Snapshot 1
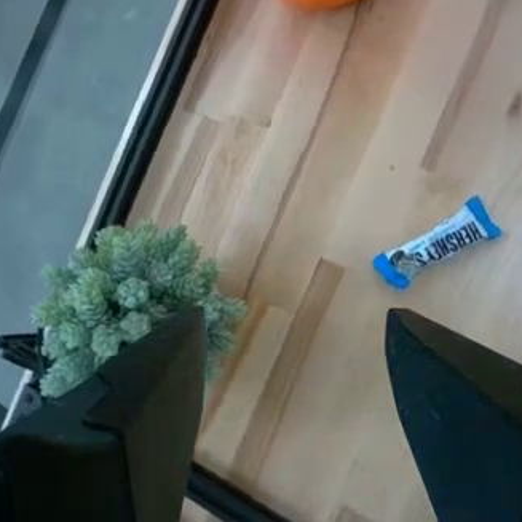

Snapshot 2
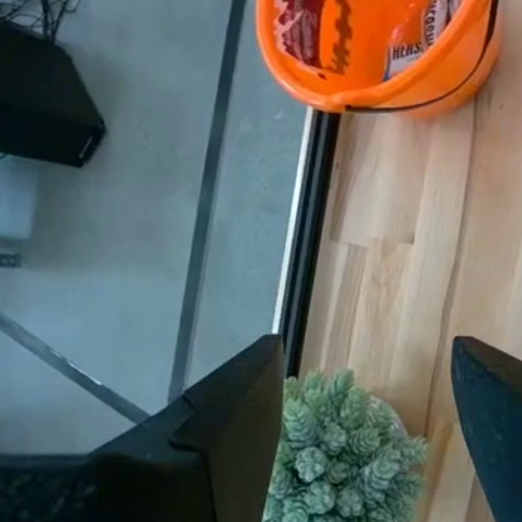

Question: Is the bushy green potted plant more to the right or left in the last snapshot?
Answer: right

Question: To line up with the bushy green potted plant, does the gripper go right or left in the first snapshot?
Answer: left

